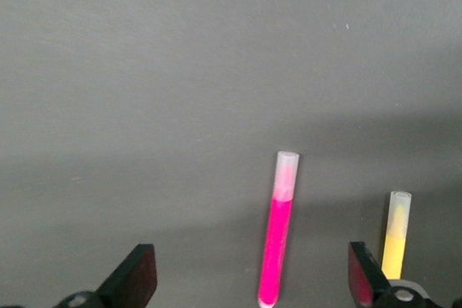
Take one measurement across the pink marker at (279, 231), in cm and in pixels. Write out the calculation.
Physical size ≈ 1.8 cm
Edges: (266, 229), (288, 233)
Size in pixels = √((288 - 266)² + (233 - 229)²) = 22 px
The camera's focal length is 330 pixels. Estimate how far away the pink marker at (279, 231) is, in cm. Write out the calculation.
Depth = focal length × physical size / size in pixels = 330 × 1.8 / 22 = 27.0 cm
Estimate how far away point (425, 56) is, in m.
0.242
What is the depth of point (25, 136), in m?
0.254
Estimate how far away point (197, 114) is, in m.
0.251
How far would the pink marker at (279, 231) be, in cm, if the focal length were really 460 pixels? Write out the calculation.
Depth = focal length × physical size / size in pixels = 460 × 1.8 / 22 = 37.6 cm
